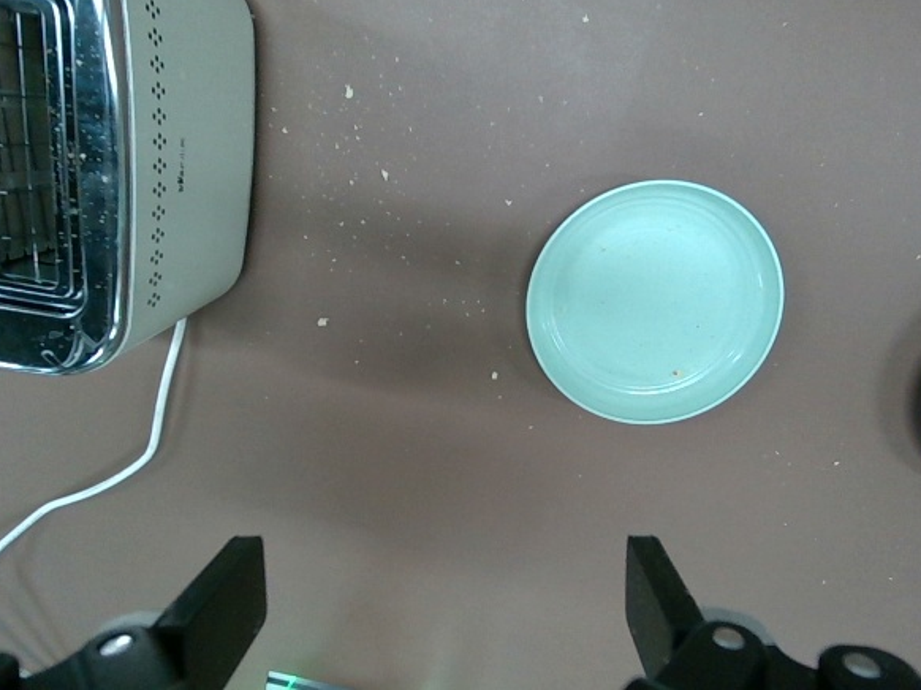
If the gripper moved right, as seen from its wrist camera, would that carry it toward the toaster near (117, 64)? No
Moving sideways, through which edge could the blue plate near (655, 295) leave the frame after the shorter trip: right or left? Right
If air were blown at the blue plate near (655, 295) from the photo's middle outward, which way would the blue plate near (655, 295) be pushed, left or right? Right
